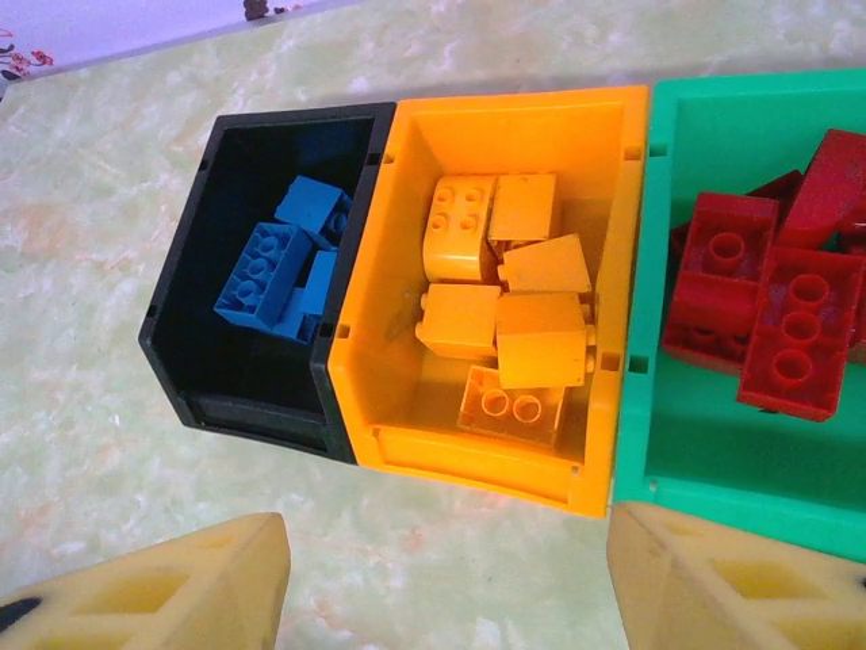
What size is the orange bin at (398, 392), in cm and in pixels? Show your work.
Actual size ≈ 18.0 cm
Edge pixels: (464, 483), (503, 96)
Size in pixels = √((503 - 464)² + (483 - 96)²) = 389 px
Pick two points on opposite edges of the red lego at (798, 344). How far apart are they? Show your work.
Actual size ≈ 6.5 cm
Edge pixels: (784, 413), (819, 252)
Size in pixels = √((819 - 784)² + (413 - 252)²) = 165 px
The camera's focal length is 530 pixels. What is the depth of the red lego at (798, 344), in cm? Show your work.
Depth = focal length × actual size / size in pixels = 530 × 6.5 / 165 = 20.9 cm
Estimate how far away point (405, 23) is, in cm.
39.5
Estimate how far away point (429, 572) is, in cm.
26.8
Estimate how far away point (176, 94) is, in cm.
46.6
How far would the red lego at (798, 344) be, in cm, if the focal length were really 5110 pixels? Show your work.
Depth = focal length × actual size / size in pixels = 5110 × 6.5 / 165 = 201.3 cm
